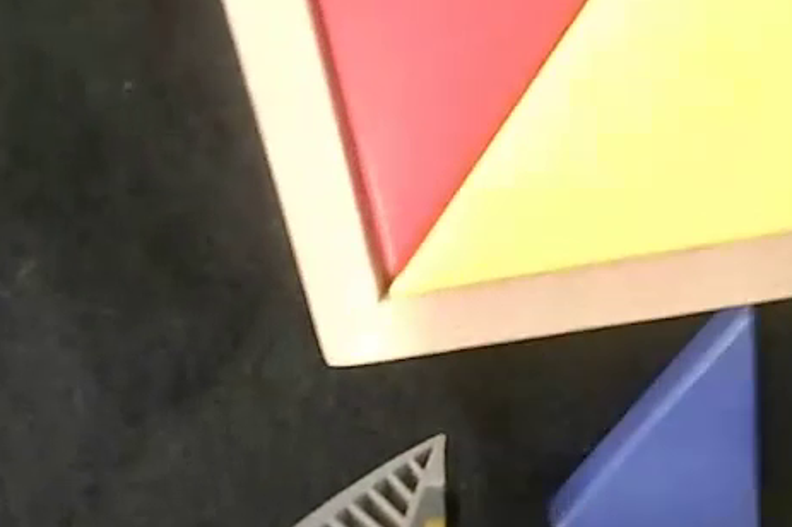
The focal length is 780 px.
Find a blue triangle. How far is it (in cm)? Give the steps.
Pixel: (676, 498)
Opposite edges: (567, 479), (759, 475)
Apparent span = √((759 - 567)² + (479 - 475)²) = 192 px
Physical span ≈ 3.2 cm
Depth = focal length × physical span / apparent span = 780 × 3.2 / 192 = 13.0 cm
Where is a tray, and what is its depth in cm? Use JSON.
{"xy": [652, 293], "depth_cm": 11.7}
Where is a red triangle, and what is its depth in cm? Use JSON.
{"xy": [447, 45], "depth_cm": 10.3}
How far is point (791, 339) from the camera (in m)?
0.126
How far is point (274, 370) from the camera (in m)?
0.128
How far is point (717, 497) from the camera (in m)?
0.131
